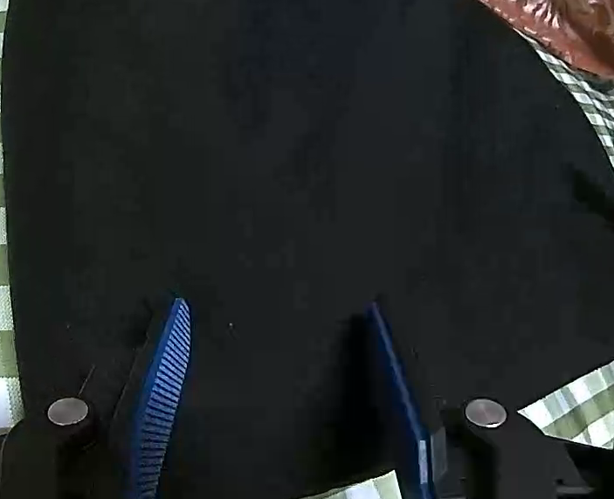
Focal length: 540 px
I'd like the distance from the camera to point (206, 191). (in centimetres)
Answer: Roughly 16.1 cm.
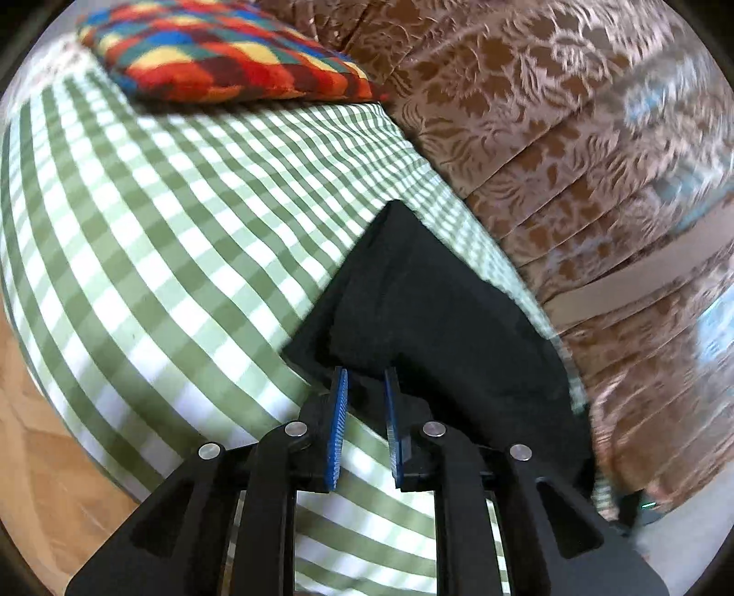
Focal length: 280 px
I'd like the distance from the camera to point (214, 95). (in centimetres)
Answer: Roughly 15.7 cm.
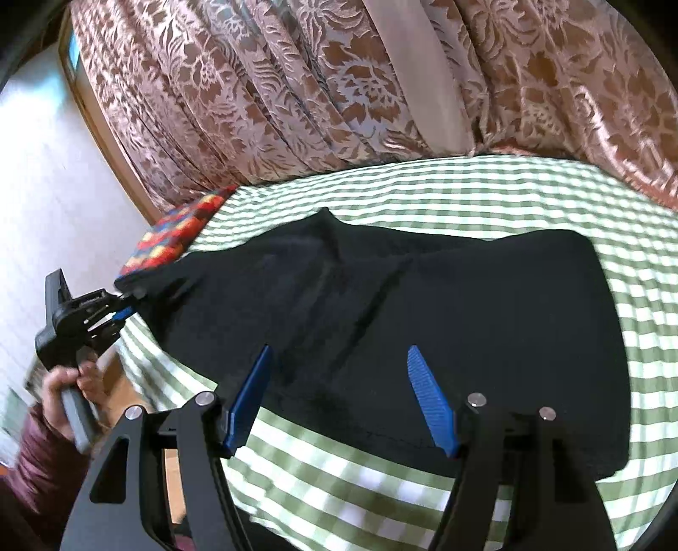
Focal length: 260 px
I'd like the distance from the camera to point (156, 405). (in centimetres)
Answer: Roughly 25.8 cm.
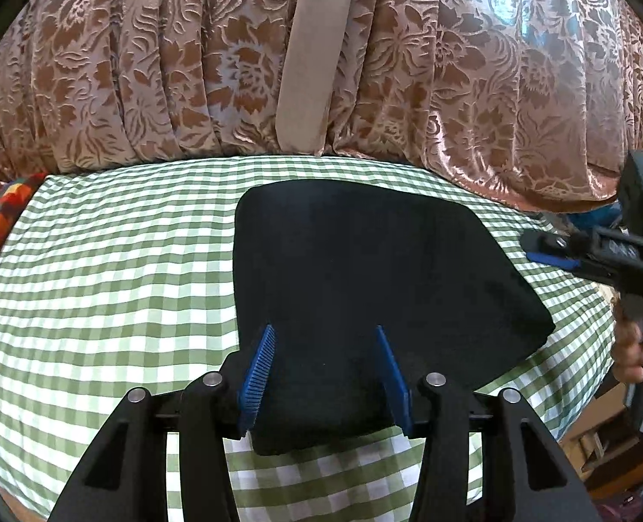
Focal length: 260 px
I'd like the distance from the camera to point (341, 147). (in centimetres)
Answer: Roughly 52.2 cm.
